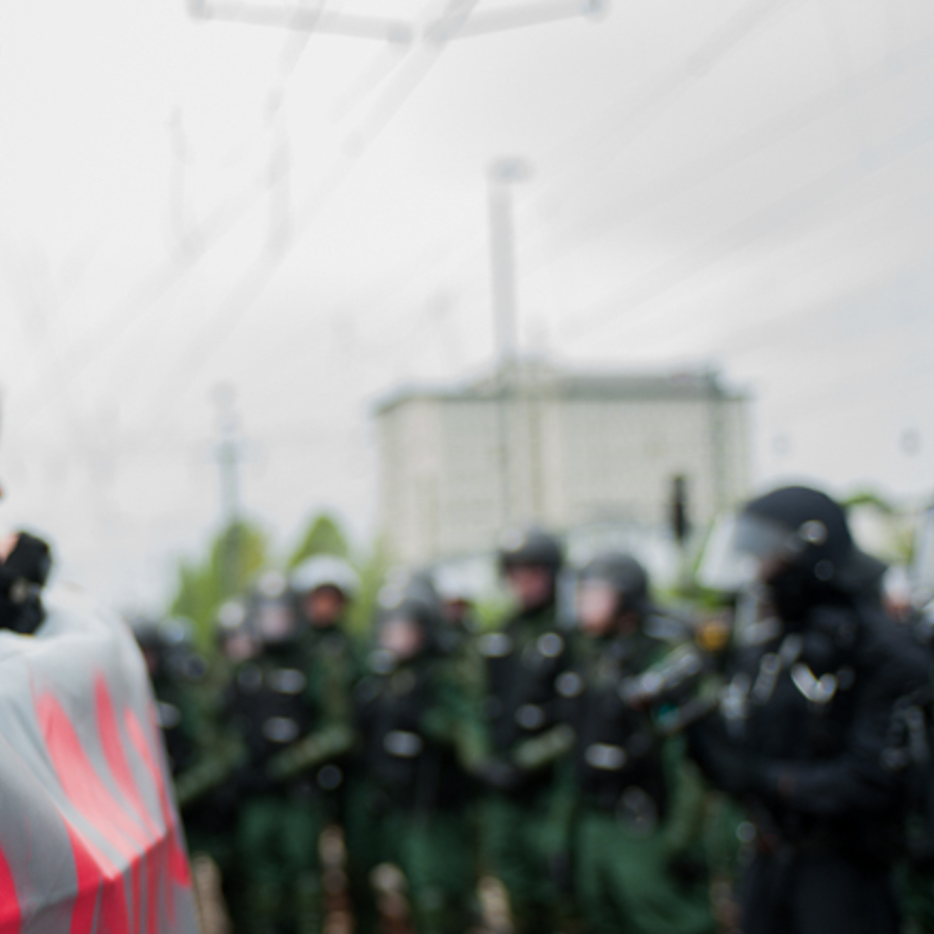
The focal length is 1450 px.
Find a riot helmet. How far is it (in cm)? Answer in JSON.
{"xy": [794, 553], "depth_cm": 331.2}
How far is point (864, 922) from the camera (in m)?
3.13
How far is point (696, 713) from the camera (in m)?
3.59
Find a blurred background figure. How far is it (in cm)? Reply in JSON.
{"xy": [529, 787], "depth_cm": 463.0}
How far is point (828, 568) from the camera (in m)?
3.31
